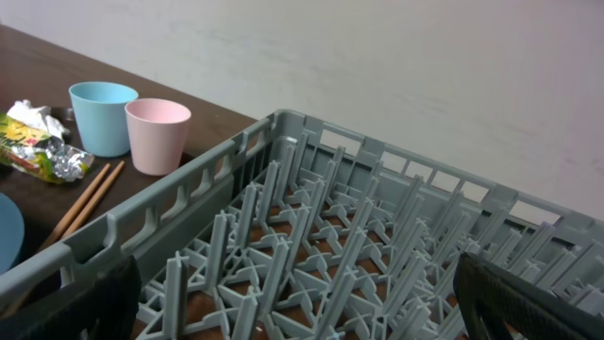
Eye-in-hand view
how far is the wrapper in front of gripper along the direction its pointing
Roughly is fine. It's 216 mm.
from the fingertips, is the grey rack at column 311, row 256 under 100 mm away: No
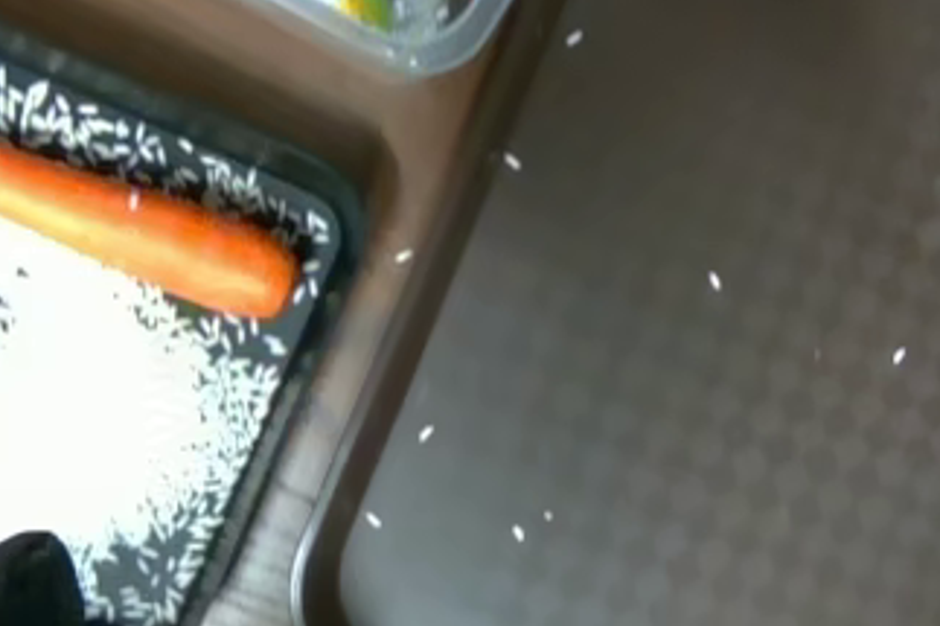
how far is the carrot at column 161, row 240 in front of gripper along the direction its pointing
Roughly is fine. It's 197 mm.
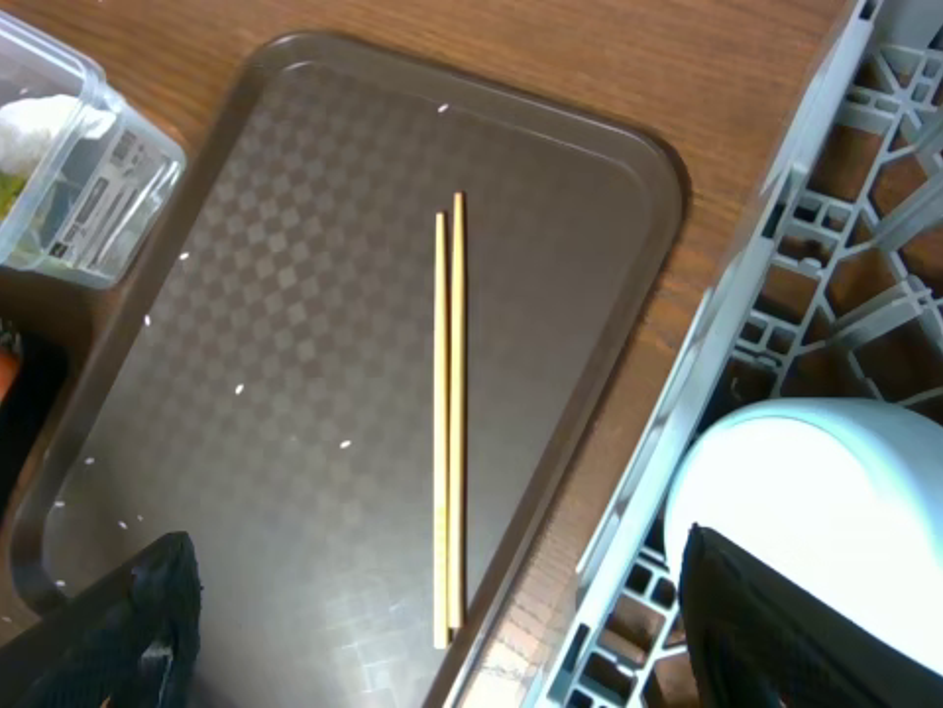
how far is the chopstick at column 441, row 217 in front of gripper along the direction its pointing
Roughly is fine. It's 306 mm.
